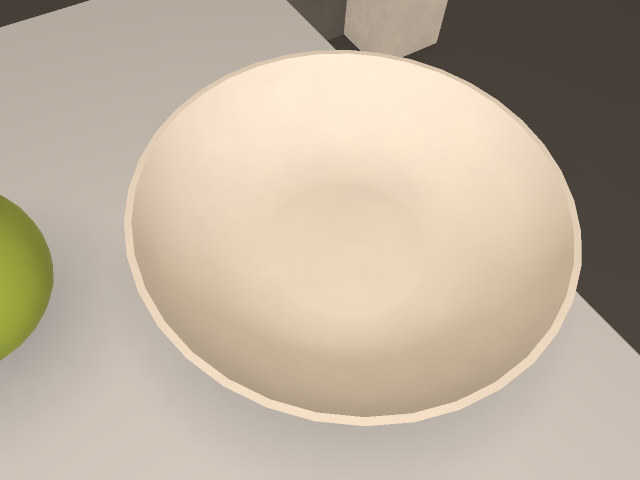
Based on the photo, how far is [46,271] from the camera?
215 mm

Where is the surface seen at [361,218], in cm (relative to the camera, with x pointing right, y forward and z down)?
(2.2, 27.5, -1.1)

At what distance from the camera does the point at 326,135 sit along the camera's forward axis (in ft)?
0.965

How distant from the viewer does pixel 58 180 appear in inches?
11.21

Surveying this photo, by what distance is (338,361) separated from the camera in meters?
0.227

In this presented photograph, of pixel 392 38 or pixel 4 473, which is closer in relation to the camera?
pixel 4 473

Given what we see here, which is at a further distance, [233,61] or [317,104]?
[233,61]

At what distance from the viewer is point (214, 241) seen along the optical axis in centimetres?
25.6

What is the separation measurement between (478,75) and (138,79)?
1553mm

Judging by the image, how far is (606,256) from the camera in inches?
52.63

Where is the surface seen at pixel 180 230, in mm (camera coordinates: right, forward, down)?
(-65, 245, -4)

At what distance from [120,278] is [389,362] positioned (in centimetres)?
13.4

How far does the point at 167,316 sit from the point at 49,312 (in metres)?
0.079

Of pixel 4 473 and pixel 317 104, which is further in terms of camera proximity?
pixel 317 104

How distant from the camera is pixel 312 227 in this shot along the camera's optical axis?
0.887 ft

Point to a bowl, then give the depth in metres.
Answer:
(353, 237), 0.268 metres

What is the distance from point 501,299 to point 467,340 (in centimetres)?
2.6

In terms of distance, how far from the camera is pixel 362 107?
0.294 m
